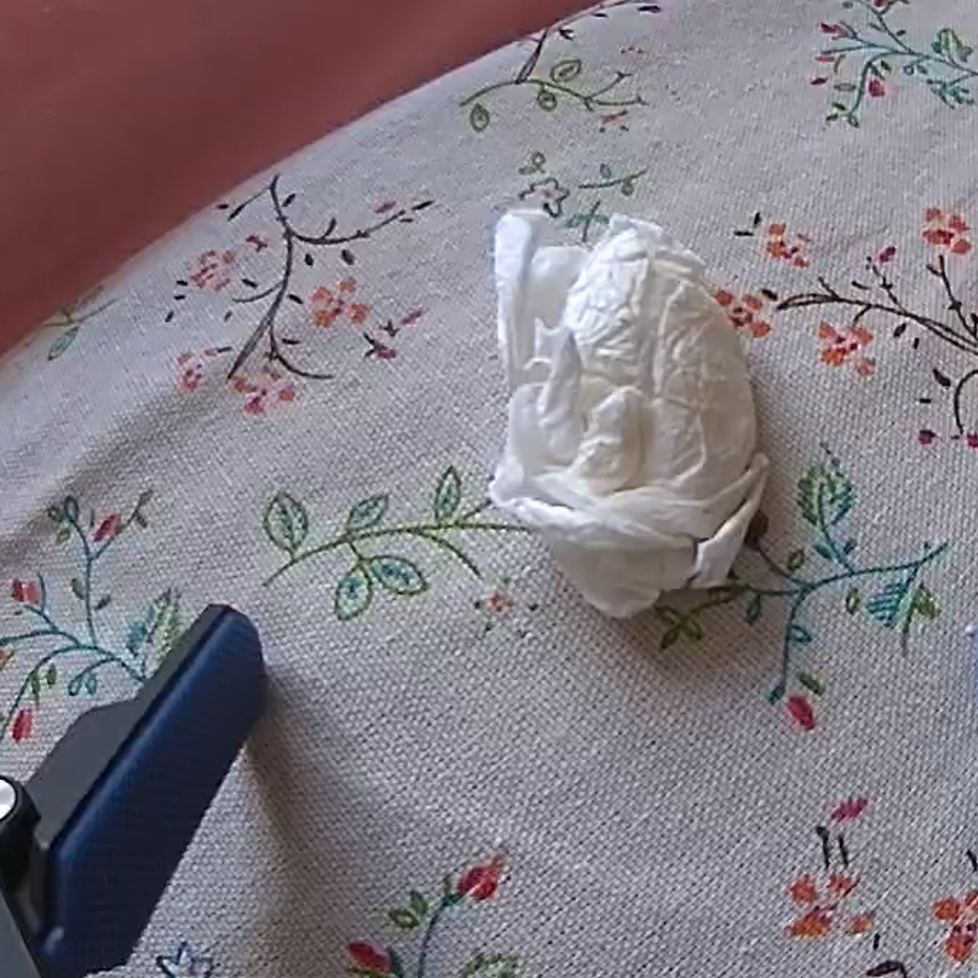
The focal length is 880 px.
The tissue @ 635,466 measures 1.3 inches across.
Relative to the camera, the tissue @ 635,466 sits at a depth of 4.5 inches.
